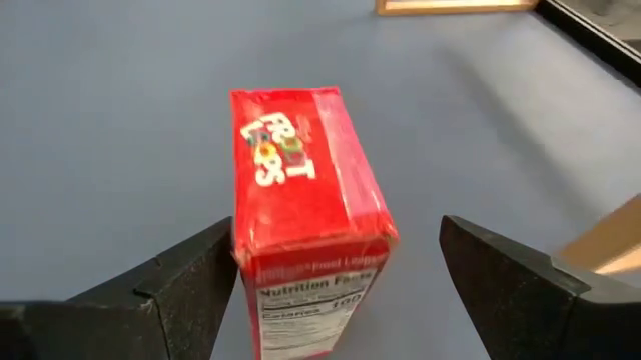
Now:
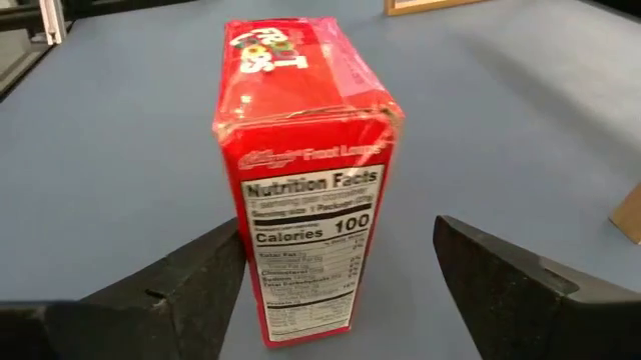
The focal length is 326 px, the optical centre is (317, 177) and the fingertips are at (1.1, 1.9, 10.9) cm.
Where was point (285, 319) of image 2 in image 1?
[279, 354]
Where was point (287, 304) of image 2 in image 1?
[282, 347]
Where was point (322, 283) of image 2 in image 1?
[314, 334]
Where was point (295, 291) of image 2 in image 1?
[291, 340]
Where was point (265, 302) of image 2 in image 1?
[263, 346]
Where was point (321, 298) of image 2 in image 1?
[311, 341]
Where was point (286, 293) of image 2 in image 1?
[283, 341]
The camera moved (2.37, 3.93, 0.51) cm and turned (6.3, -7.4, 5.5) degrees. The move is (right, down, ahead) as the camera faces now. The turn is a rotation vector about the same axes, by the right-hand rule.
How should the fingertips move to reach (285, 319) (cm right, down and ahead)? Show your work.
In image 1: (279, 354)
Lens distortion: small
With the camera's turn undone = (279, 354) rotated by (-6.3, 7.4, -5.5) degrees = (340, 404)
Parallax in y = 404 - 319 = 85 px
Pixels from centre = 404 - 177 = 227 px
Depth = (focal length × move down - pixels from centre × move ahead) / parallax = (326 × 3.93 - 227 × 0.51) / 85 = (1281.18 - 115.77) / 85 = 1165.41 / 85 = 13.7 cm
Right of the camera = (x - centre x) × depth / focal length = (285 - 317) × 13.7 / 326 = -1.3 cm
Down from the camera = (y - centre y) × depth / focal length = (319 - 177) × 13.7 / 326 = 6.0 cm
Offset = (right, down, depth) - fingertips = (-1.3, 6.0, 13.7) - (1.1, 1.9, 10.9) = (-2.4, 4.1, 2.8) cm
Is that point where the fingertips would close? no
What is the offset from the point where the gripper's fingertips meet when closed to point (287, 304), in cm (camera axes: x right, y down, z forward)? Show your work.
In image 1: (282, 347)
Lens distortion: small
With the camera's turn undone = (282, 347) rotated by (-6.3, 7.4, -5.5) degrees = (343, 396)
Parallax in y = 396 - 304 = 92 px
Pixels from centre = 396 - 177 = 219 px
Depth = (focal length × move down - pixels from centre × move ahead) / parallax = (326 × 3.93 - 219 × 0.51) / 92 = (1281.18 - 111.69) / 92 = 1169.49 / 92 = 12.7 cm
Right of the camera = (x - centre x) × depth / focal length = (287 - 317) × 12.7 / 326 = -1.2 cm
Down from the camera = (y - centre y) × depth / focal length = (304 - 177) × 12.7 / 326 = 4.9 cm
Offset = (right, down, depth) - fingertips = (-1.2, 4.9, 12.7) - (1.1, 1.9, 10.9) = (-2.3, 3.0, 1.8) cm
Is that point where the fingertips would close? no
